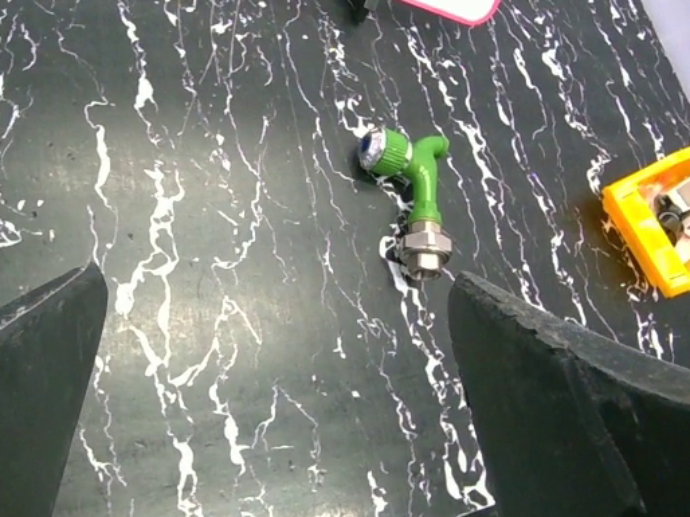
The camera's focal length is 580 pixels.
Query: How wide must the gripper open to fit around the metal fitting seen at (424, 245)?
Options: 4.0 cm | 2.5 cm
Result: 4.0 cm
Query: depth of the metal fitting seen at (424, 245)
Options: 45.0 cm | 10.9 cm | 22.1 cm
Result: 45.0 cm
